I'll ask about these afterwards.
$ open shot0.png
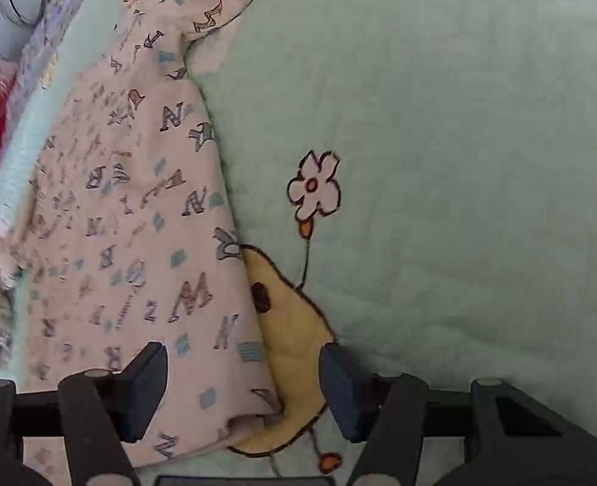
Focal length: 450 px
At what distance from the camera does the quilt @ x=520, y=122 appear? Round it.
13 cm
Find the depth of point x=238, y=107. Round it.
24 cm
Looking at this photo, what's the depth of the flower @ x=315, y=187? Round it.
18 cm
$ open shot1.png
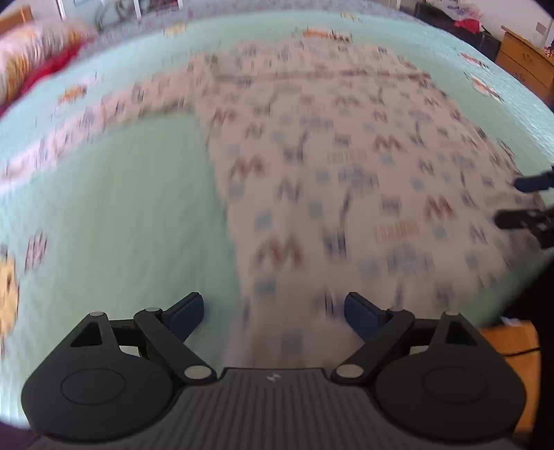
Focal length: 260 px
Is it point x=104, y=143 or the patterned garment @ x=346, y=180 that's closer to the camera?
the patterned garment @ x=346, y=180
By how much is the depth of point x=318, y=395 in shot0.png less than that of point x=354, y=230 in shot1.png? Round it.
3 cm
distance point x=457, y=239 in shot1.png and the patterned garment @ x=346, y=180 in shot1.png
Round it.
11 cm
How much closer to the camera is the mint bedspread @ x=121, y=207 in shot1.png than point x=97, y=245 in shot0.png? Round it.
13 cm
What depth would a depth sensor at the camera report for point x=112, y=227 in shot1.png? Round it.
19 cm
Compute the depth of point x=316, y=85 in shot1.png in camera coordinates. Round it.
30 cm
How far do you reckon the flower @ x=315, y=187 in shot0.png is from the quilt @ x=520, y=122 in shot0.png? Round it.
9 cm
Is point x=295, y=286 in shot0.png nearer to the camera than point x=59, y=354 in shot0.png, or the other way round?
point x=295, y=286 in shot0.png
